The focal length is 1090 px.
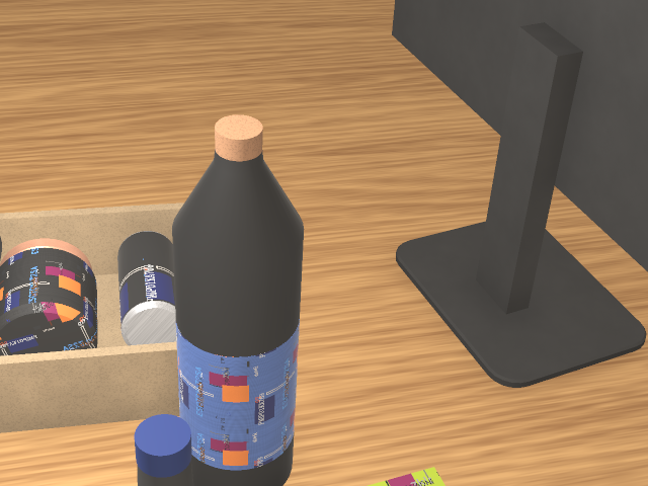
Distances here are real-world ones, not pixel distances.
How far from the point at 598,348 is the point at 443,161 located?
1.114 ft

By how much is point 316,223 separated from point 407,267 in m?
0.12

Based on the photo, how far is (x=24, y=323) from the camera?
883 millimetres

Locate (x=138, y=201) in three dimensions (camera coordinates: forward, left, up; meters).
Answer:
(1.150, 0.195, 0.043)

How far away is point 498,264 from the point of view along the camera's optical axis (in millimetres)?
1012

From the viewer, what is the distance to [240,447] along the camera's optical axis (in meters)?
0.80

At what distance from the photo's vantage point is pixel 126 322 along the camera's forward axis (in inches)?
35.47

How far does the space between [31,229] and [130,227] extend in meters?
0.09

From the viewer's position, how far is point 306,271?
42.18 inches

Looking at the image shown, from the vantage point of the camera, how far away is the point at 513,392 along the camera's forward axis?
37.45 inches

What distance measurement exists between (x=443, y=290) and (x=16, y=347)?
0.40 meters

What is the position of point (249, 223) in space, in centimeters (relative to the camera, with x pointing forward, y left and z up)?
(69.6, 4.7, 1.3)

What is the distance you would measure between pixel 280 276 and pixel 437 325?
33.3 centimetres

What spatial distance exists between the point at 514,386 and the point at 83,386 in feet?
1.21

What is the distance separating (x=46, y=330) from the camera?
0.89 meters

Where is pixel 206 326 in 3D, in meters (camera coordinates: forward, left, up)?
(0.735, 0.079, -0.056)

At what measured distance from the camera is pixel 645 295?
106.9cm

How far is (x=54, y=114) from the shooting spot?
50.40 inches
